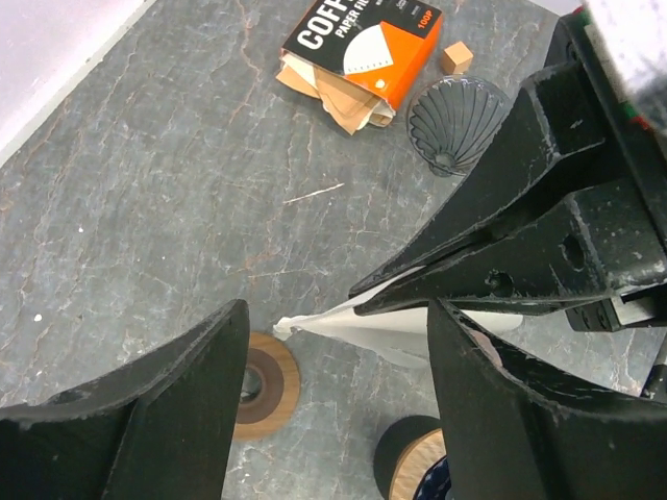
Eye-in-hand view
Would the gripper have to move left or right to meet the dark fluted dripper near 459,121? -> right
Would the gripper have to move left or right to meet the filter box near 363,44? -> right
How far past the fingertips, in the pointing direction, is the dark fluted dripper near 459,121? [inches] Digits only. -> 12.7
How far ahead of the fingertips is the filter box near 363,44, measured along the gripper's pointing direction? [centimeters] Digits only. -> 39.7
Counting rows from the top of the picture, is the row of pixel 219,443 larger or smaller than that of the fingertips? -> larger
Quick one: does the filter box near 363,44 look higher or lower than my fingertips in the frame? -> higher
